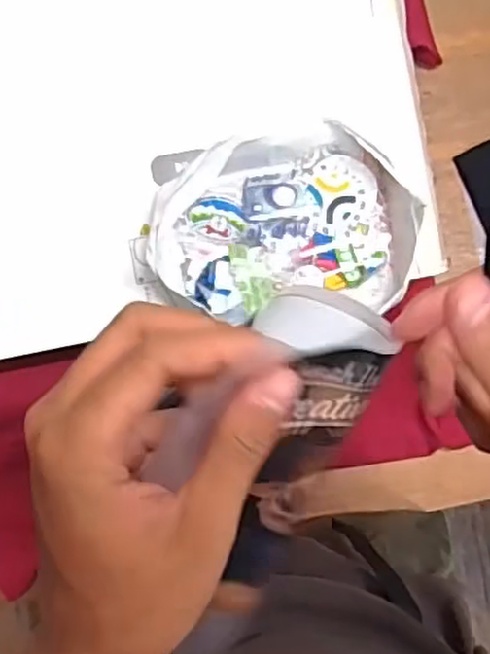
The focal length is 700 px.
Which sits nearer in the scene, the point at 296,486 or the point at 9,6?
the point at 296,486

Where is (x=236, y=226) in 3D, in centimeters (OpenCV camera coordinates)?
(-0.6, -7.6, 54.9)

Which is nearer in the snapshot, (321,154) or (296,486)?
(296,486)

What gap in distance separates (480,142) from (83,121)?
0.421 m

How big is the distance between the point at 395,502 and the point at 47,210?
0.438 meters

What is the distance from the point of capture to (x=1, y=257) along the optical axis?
565mm

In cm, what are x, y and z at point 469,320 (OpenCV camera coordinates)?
(7.1, -0.2, 22.2)

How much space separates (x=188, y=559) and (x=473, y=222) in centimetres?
60.8

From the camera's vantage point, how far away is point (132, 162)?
0.591 m

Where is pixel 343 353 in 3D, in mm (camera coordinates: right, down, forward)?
(36, 10, 254)

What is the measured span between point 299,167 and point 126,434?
1.233 feet

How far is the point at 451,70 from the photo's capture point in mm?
763

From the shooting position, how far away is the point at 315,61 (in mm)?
590

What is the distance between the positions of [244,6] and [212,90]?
0.237 ft

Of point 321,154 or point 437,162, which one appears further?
point 437,162

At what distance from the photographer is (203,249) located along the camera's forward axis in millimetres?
550

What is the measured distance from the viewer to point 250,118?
0.589 metres

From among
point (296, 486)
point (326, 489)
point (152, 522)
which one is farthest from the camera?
point (326, 489)

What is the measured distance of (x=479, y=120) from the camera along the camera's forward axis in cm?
76.1

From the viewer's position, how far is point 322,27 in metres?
0.589

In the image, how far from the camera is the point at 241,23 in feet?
1.940

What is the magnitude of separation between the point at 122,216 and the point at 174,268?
7.7 centimetres

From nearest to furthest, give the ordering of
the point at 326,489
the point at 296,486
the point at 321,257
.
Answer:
the point at 296,486, the point at 321,257, the point at 326,489
